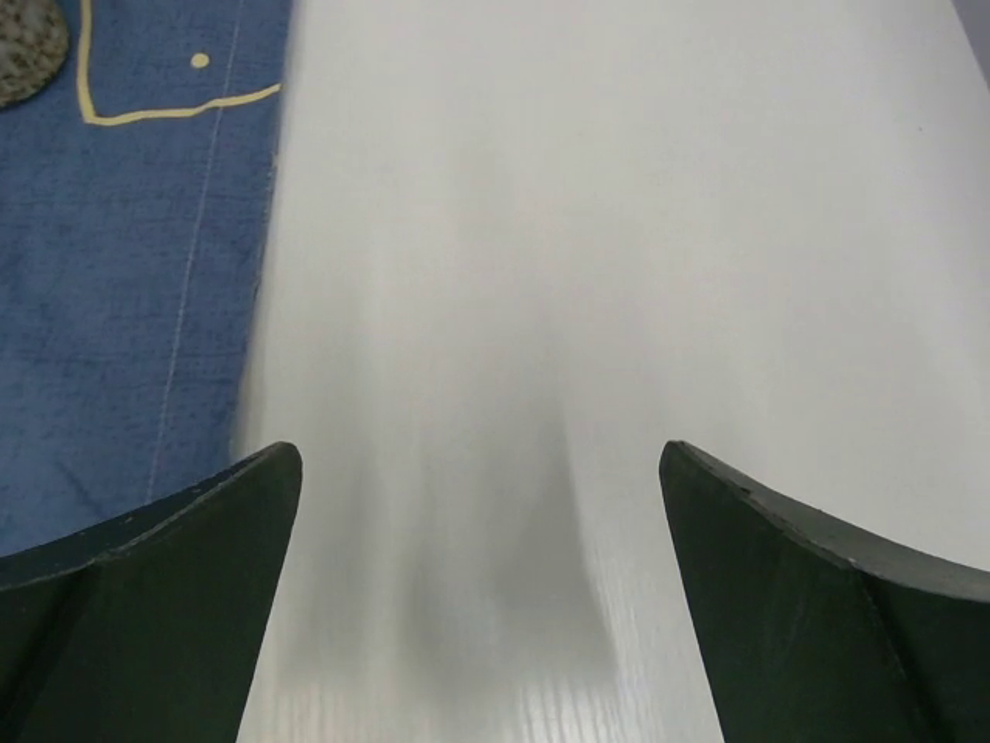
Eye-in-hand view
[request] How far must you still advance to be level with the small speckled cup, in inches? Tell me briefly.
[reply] 6.1 inches or so.
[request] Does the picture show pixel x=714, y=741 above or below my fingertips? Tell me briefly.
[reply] In the picture, pixel x=714, y=741 is below the fingertips.
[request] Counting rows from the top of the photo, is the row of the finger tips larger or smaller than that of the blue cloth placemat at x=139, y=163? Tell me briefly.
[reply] The row number is larger for the finger tips.
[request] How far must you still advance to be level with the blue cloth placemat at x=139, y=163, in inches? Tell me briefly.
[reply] 4.9 inches or so.
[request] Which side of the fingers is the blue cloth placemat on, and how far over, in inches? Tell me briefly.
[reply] Around 5.0 inches to the left.
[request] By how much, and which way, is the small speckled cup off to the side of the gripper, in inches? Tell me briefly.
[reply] It's 6.3 inches to the left.
